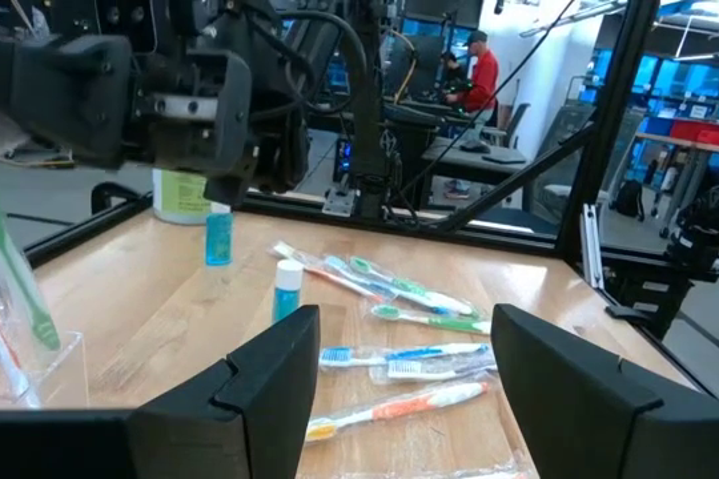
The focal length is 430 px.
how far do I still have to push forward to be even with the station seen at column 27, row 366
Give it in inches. Approximately 3.9 in.
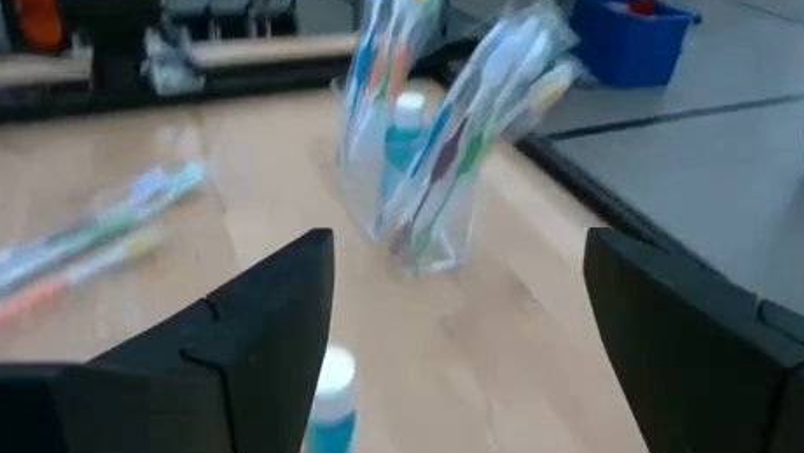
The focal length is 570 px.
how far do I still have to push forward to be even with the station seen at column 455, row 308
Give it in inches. Approximately 9.1 in.
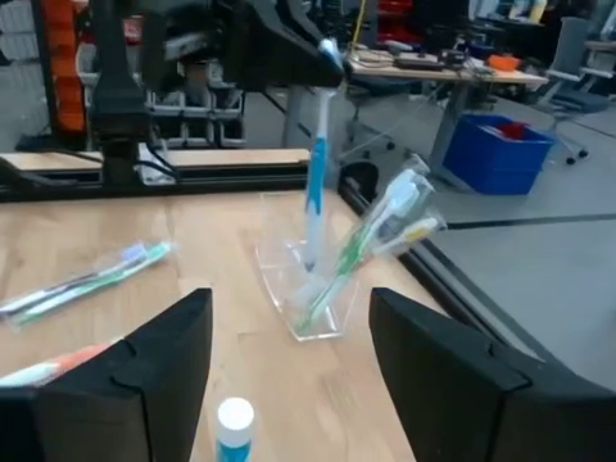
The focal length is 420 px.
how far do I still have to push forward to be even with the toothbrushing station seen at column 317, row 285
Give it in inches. Approximately 10.7 in.
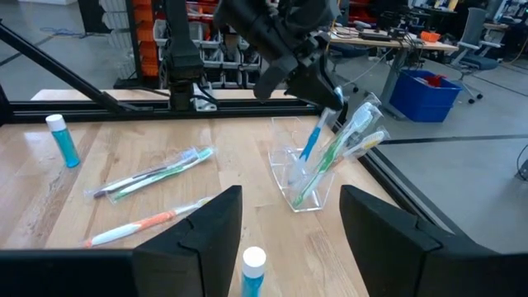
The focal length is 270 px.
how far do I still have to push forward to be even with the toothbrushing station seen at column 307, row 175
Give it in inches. Approximately 10.9 in.
